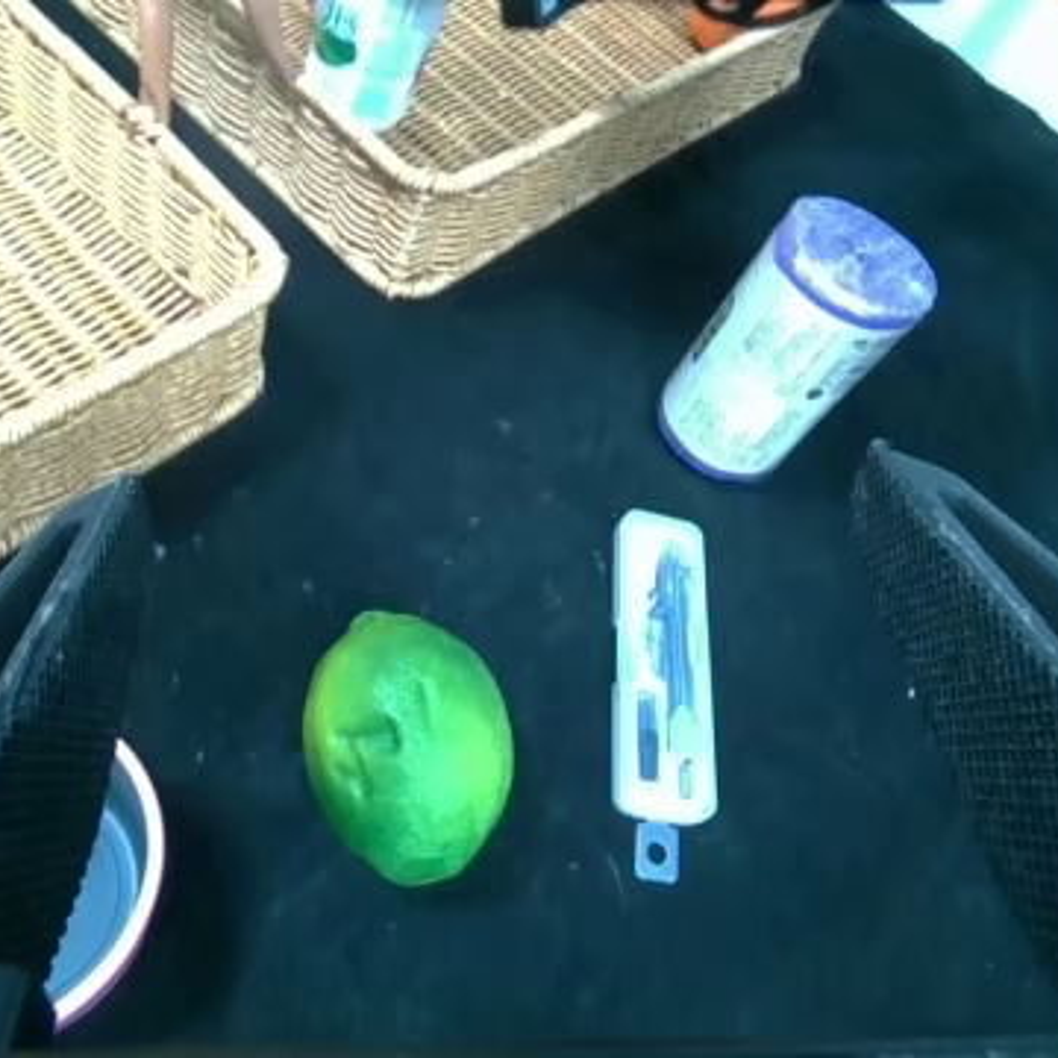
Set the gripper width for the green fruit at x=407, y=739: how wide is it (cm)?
7
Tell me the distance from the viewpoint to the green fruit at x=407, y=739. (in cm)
28
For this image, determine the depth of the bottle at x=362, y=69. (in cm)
41
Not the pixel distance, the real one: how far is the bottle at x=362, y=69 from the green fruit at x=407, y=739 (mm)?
293
